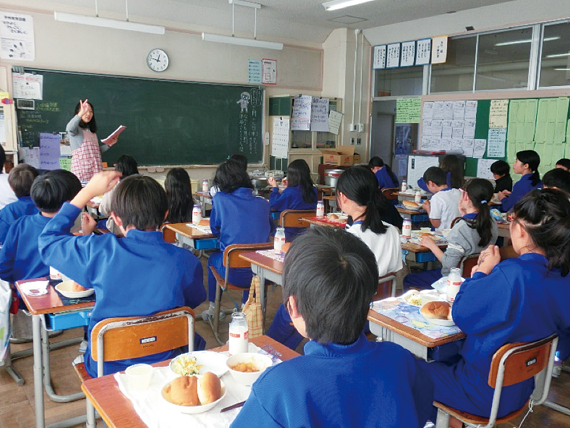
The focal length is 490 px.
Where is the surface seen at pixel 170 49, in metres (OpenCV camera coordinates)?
(-1.69, -2.42, 7.28)

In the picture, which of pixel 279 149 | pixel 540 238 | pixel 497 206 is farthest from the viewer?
pixel 279 149

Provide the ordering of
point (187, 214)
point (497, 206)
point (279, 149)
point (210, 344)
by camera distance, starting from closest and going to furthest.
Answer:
point (210, 344) → point (187, 214) → point (497, 206) → point (279, 149)

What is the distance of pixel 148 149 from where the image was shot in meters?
7.34

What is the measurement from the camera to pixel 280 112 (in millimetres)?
8322

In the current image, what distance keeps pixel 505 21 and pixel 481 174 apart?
2.19m

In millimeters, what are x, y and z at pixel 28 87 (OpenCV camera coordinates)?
(-3234, -1600, 6229)

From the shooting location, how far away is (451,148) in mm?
7810

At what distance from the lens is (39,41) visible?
622 centimetres

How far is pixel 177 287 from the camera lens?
2.01 m

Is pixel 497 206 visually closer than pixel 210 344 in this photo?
No

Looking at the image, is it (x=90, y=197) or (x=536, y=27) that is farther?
(x=536, y=27)

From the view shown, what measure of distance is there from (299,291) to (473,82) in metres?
7.27

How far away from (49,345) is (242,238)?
1454 mm

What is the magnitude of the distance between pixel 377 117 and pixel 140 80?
4.31 m

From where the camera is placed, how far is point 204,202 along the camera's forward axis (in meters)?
6.51

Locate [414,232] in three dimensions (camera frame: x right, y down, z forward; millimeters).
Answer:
(1095, 153, 4178)

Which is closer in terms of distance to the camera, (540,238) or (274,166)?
(540,238)

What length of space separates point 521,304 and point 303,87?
7378 mm

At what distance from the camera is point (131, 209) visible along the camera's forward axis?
1962mm

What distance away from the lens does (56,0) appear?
20.6ft

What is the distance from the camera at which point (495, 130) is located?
7.20 m

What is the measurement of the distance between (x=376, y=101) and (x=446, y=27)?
1838 millimetres
